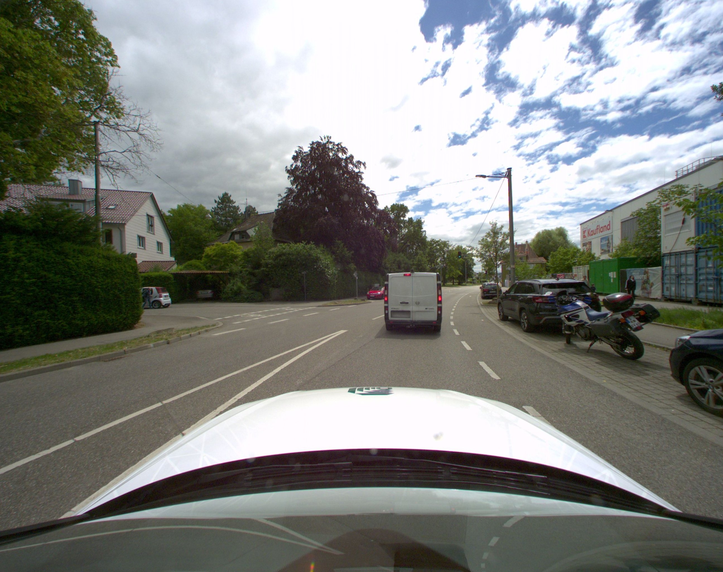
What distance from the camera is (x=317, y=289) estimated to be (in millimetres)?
26621

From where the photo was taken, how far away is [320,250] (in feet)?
95.2

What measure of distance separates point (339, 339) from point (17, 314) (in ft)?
31.0

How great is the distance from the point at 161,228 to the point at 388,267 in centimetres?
3091

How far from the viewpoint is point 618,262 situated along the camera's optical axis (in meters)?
20.5

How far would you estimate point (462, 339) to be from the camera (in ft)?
24.9

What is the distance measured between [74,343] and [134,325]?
2599 millimetres

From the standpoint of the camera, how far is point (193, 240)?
1893 inches

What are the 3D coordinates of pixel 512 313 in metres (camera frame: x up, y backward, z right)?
(-1.05, -9.79, 5.28)

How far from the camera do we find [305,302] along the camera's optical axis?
2508 cm

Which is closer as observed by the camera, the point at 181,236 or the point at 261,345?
the point at 261,345

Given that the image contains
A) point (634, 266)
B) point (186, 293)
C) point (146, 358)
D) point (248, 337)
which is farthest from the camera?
point (186, 293)

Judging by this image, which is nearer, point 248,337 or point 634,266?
point 248,337

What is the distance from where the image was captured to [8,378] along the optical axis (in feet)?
16.5

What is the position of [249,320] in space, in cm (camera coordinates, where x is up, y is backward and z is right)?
(-179, -1375, -594)

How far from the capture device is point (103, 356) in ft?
21.2

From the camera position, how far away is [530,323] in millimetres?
8247

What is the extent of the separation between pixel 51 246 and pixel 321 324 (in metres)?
9.18

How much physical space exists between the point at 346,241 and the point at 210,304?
51.1 feet

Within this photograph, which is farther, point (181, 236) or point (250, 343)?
point (181, 236)

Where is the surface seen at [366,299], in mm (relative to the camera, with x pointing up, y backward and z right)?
(-1622, -29540, -25)

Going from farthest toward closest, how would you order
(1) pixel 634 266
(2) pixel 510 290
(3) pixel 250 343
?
(1) pixel 634 266, (2) pixel 510 290, (3) pixel 250 343

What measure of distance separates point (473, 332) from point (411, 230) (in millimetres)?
51331
